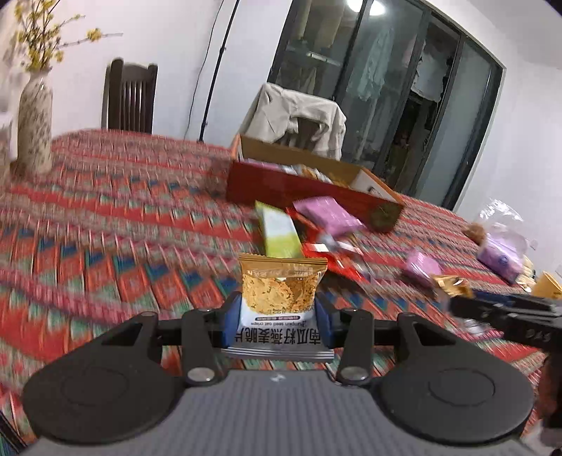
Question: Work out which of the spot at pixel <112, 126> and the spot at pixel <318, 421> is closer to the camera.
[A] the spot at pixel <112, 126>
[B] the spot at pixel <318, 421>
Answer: [B]

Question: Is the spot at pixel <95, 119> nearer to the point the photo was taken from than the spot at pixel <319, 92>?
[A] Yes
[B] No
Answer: [A]

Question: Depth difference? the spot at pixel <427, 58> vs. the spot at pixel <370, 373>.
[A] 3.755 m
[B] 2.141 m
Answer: [B]

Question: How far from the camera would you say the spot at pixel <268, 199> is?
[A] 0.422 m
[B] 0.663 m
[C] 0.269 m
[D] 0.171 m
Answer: [A]

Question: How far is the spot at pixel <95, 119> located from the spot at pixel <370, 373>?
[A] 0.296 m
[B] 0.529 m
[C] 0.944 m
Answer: [C]

